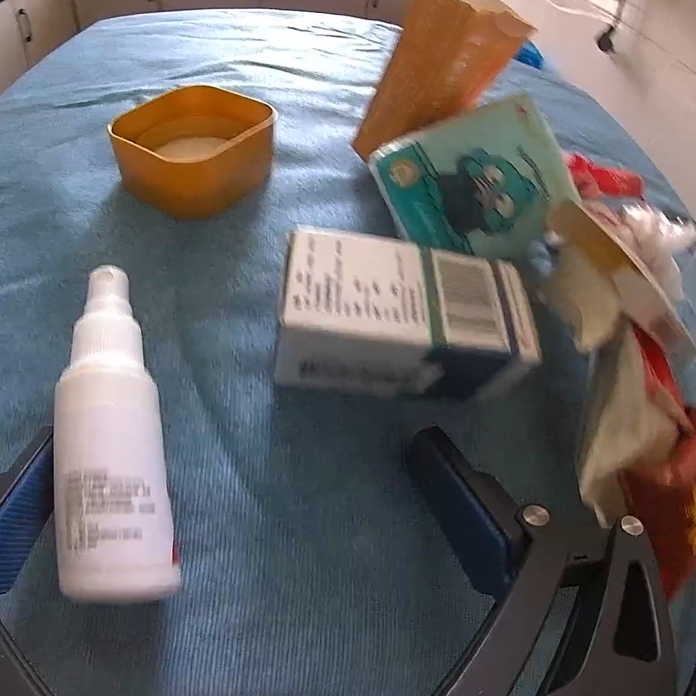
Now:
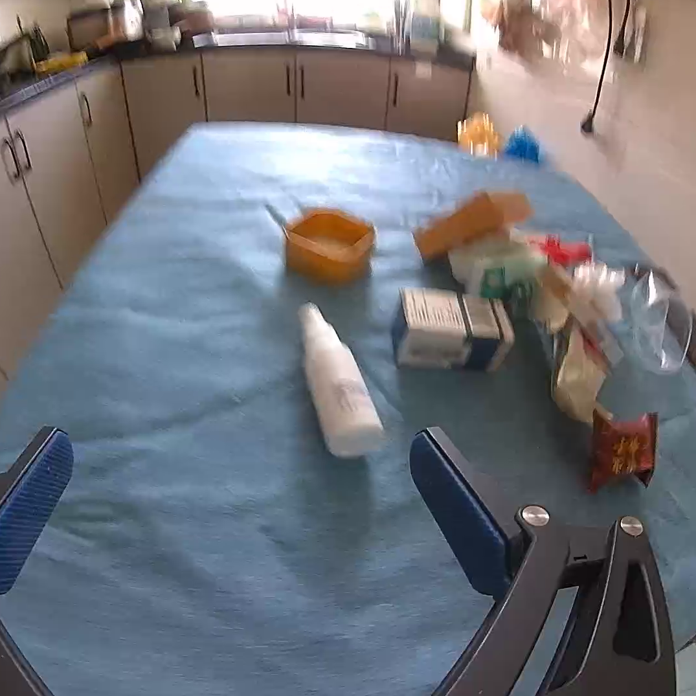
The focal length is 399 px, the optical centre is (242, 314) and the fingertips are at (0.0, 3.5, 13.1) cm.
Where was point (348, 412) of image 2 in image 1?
[74, 557]
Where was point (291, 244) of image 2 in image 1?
[120, 150]
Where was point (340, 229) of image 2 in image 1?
[222, 114]
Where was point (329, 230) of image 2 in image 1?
[203, 118]
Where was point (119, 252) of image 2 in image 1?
out of view
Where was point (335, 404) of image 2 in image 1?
[64, 528]
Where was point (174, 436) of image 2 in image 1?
out of view
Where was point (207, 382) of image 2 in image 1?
out of view
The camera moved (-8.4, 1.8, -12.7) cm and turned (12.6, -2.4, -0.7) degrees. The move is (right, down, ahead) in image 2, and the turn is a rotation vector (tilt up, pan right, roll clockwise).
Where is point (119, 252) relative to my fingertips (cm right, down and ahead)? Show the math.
In image 1: out of view, so can't triangulate
Depth by eye ≈ 33.9 cm
Right of the camera ≈ -10.9 cm
Down from the camera ≈ -5.6 cm
Offset = (right, down, depth) - fingertips = (-10.9, -5.6, 33.9) - (0.0, 3.5, 13.1) = (-10.9, -9.1, 20.8) cm
Between the fingers? no
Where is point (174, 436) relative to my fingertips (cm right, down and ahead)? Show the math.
In image 1: out of view, so can't triangulate
Depth by eye ≈ 20.8 cm
Right of the camera ≈ -3.7 cm
Down from the camera ≈ 6.6 cm
Offset = (right, down, depth) - fingertips = (-3.7, 6.6, 20.8) - (0.0, 3.5, 13.1) = (-3.7, 3.1, 7.7) cm
Between the fingers? no
